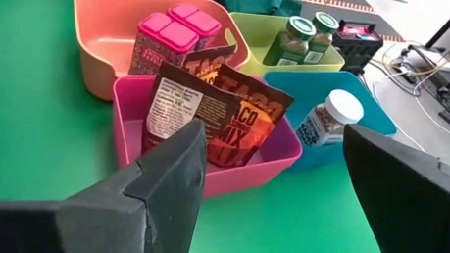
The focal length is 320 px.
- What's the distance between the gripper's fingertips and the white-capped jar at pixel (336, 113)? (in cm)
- 26.5 centimetres
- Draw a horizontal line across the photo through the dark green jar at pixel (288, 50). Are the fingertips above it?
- No
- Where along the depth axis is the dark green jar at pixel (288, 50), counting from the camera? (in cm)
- 48.1 centimetres
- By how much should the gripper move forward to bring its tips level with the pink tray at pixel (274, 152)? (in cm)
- 23.1 centimetres
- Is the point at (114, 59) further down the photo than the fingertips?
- No
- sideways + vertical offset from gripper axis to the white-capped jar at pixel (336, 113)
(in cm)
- Right by 8.7 centimetres; down by 10.5 centimetres
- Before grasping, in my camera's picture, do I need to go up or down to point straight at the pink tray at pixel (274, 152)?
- Down
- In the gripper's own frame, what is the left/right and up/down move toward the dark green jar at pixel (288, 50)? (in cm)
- Right by 4.8 centimetres; down by 7.1 centimetres
